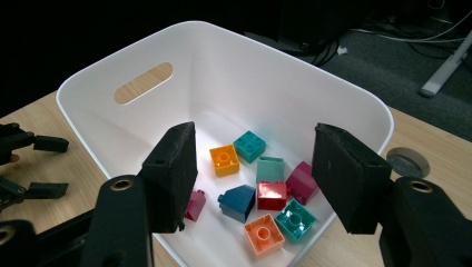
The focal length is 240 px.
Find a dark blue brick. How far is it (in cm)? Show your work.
Pixel: (238, 201)
Edges: (229, 216), (243, 184)
Apparent size = √((243 − 229)² + (216 − 184)²) = 35 px
Real size ≈ 3.8 cm
Distance = focal length × real size ÷ apparent size = 240 × 3.8 ÷ 35 = 26.1 cm
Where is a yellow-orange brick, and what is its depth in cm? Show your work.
Pixel: (224, 160)
Edges: (222, 146), (229, 175)
Apparent size = √((229 − 222)² + (175 − 146)²) = 30 px
Real size ≈ 3.8 cm
Distance = focal length × real size ÷ apparent size = 240 × 3.8 ÷ 30 = 30.4 cm
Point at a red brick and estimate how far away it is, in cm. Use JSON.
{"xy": [272, 195], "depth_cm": 25.8}
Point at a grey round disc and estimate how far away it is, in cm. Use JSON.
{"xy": [407, 161], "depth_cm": 32.8}
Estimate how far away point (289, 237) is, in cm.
25.1
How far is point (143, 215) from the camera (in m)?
0.057
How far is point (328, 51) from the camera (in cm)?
154.6
